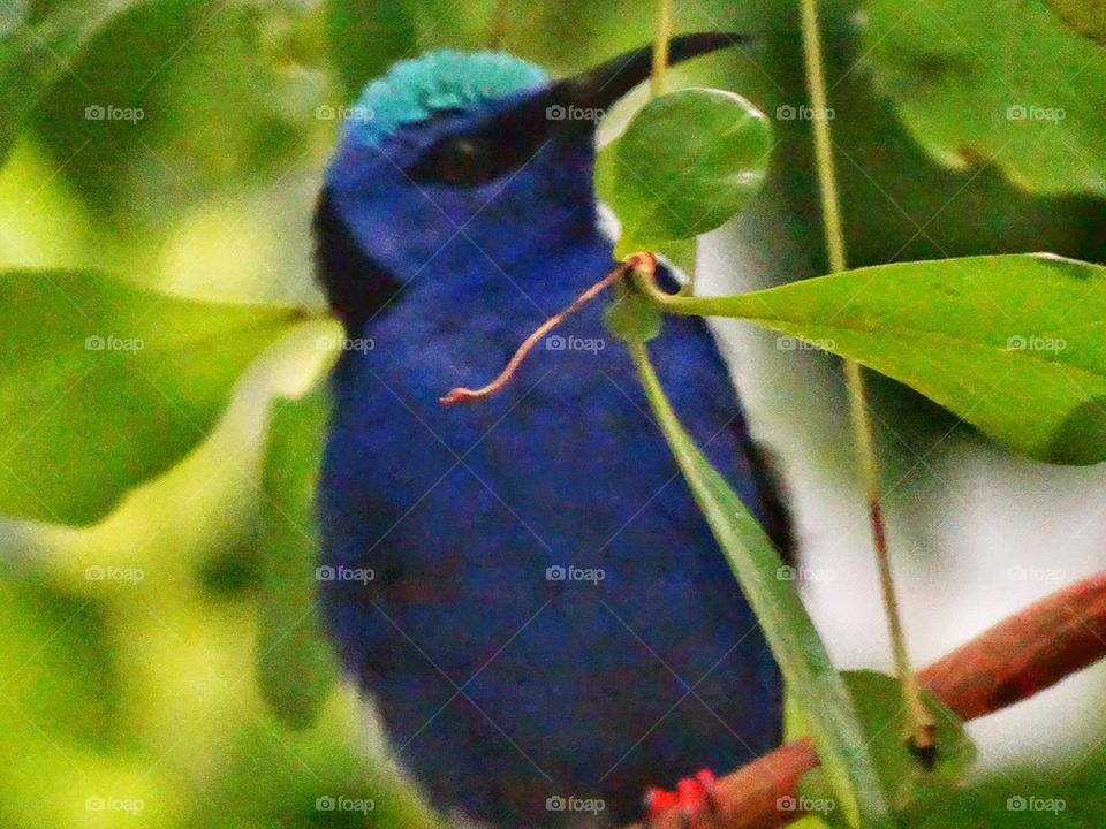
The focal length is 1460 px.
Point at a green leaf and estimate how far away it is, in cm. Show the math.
Position in the image: (294, 564)
Endpoints: (292, 725), (294, 401)
Span in the image = sqrt((294 - 292)^2 + (725 - 401)^2) = 324 px
Actual span: about 3.0 cm
Depth = focal length * actual span / span in the image = 1460 * 3.0 / 324 = 13.5 cm
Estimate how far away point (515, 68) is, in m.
0.14
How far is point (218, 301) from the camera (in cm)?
13.7
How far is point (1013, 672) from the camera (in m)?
0.13
